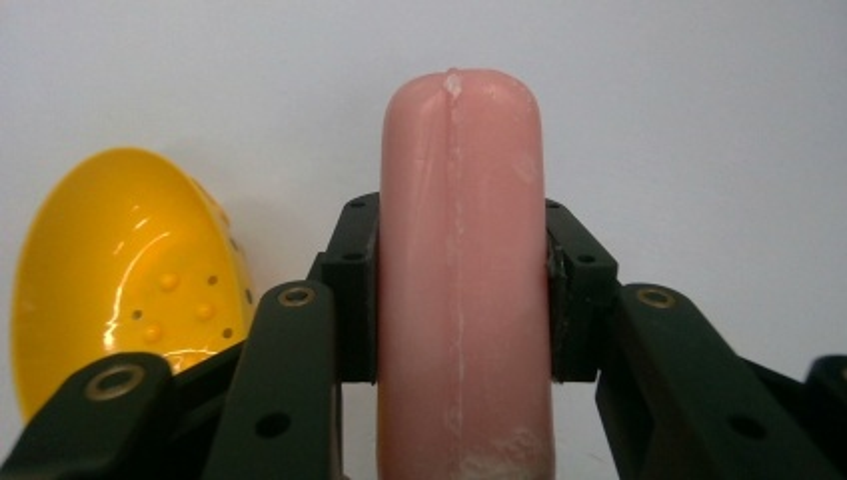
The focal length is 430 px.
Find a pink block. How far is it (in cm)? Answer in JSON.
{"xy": [466, 425], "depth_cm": 7.4}
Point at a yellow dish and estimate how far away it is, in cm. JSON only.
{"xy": [132, 285], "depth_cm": 17.4}
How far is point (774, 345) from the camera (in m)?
0.196
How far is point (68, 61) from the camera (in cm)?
24.5
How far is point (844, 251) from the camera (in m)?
0.212
